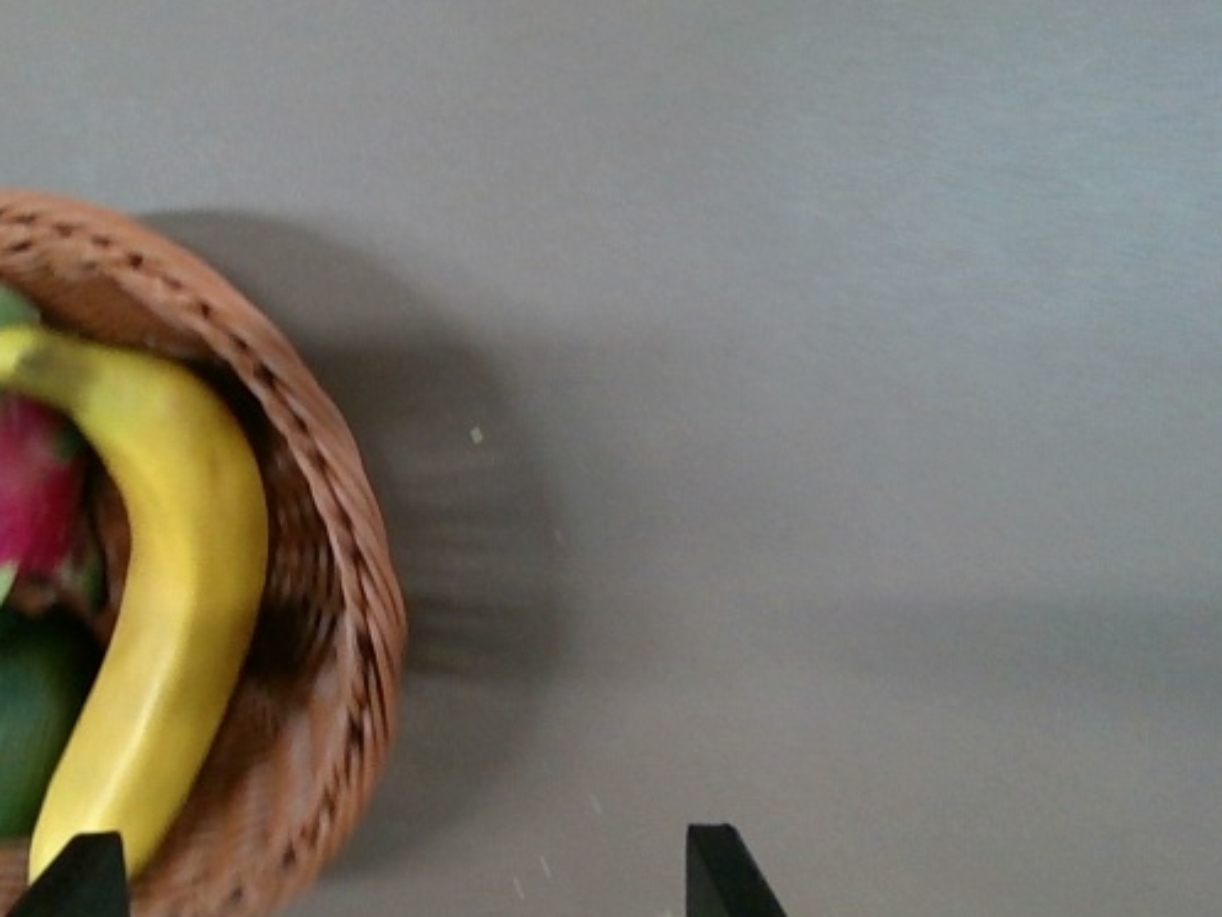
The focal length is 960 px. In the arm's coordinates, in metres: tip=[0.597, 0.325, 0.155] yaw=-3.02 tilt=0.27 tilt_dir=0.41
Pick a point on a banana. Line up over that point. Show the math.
Banana: at (173, 446)
Going straight down, the gripper lands at: (557, 587)
Error right in the image ≈ -0.099 m
Error up in the image ≈ 0.055 m
Image right, in the arm's axes = (cos(yaw), sin(yaw)) = (cos(-3.02), sin(-3.02)) = (-0.993, -0.121)
Image up, in the arm's axes = (-sin(yaw), cos(yaw)) = (0.121, -0.993)
Move = error right × image right + error up × image up = -0.099 × (-0.993, -0.121) + 0.055 × (0.121, -0.993) = (0.105, -0.043) m
New position = tip + move = (0.597, 0.325) + (0.105, -0.043) = (0.702, 0.282) m
Length of the move = √(0.105² + (-0.043)²) = 0.113 m
Lined up already (within 0.02 m)? 0.113 ≥ 0.02, so no
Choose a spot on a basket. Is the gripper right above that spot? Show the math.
Basket: at (281, 792)
Going straight down, the gripper lands at: (557, 587)
Error right in the image ≈ -0.079 m
Error up in the image ≈ -0.057 m
Image right, in the arm's axes = (cos(yaw), sin(yaw)) = (cos(-3.02), sin(-3.02)) = (-0.993, -0.121)
Image up, in the arm's axes = (-sin(yaw), cos(yaw)) = (0.121, -0.993)
Move = error right × image right + error up × image up = -0.079 × (-0.993, -0.121) + (-0.057) × (0.121, -0.993) = (0.072, 0.066) m
New position = tip + move = (0.597, 0.325) + (0.072, 0.066) = (0.669, 0.391) m
Length of the move = √(0.072² + 0.066²) = 0.098 m
Lined up (within 0.02 m)? 0.098 ≥ 0.02, so no
